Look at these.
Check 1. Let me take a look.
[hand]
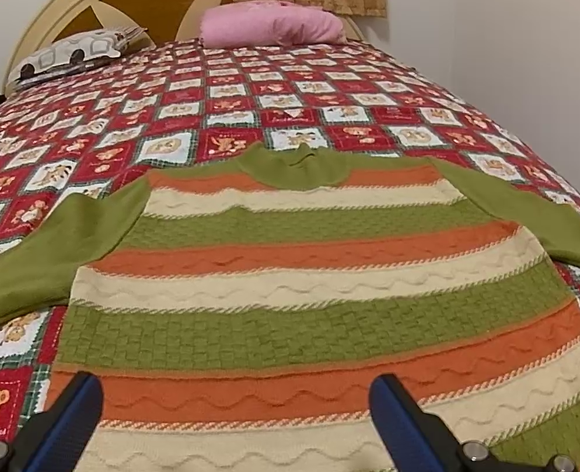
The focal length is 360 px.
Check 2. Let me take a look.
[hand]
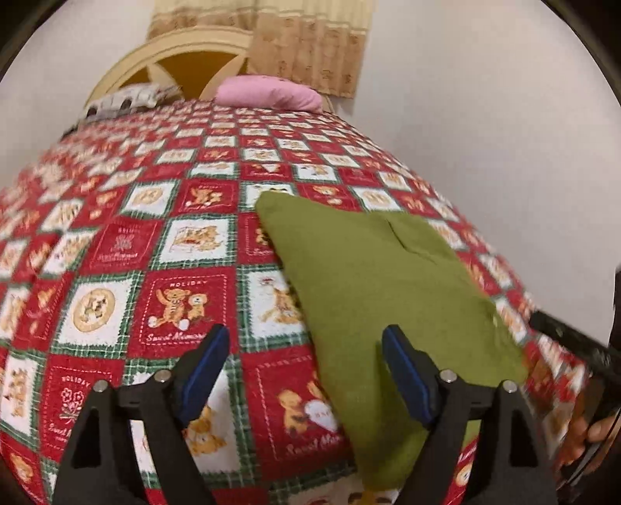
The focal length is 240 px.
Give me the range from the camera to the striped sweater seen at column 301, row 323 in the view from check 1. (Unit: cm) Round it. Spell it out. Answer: twenty-three centimetres
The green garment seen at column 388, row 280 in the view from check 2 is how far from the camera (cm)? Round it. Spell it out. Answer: nineteen centimetres
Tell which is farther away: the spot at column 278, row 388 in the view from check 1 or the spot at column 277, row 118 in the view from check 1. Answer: the spot at column 277, row 118 in the view from check 1
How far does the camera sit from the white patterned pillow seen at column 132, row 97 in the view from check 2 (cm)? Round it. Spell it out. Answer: seventy-six centimetres
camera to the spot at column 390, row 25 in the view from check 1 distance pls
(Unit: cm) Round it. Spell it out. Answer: one hundred sixty-six centimetres
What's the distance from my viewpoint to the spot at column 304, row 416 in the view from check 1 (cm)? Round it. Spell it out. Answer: eighteen centimetres
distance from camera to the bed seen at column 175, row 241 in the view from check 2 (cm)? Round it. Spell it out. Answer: twenty-four centimetres
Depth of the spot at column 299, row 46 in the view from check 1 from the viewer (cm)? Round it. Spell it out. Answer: one hundred seventeen centimetres
